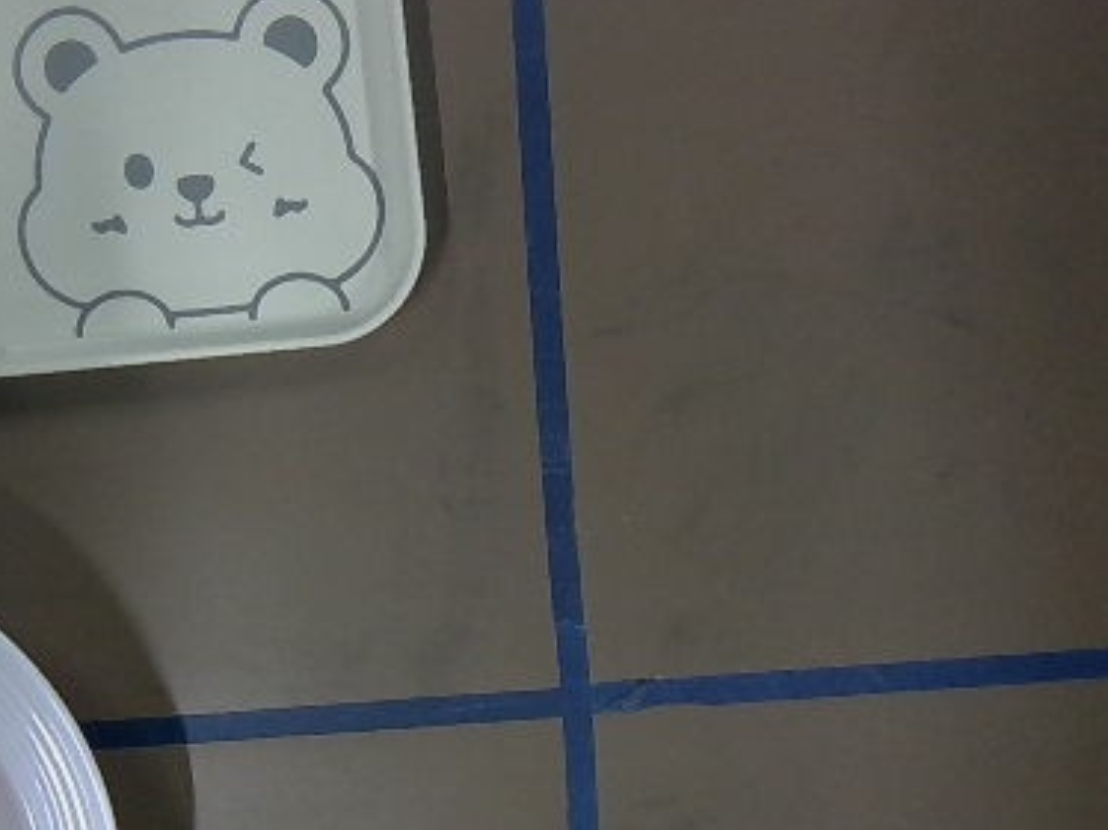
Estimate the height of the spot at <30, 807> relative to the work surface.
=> 0.025 meters
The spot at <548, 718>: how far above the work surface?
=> 0.000 meters
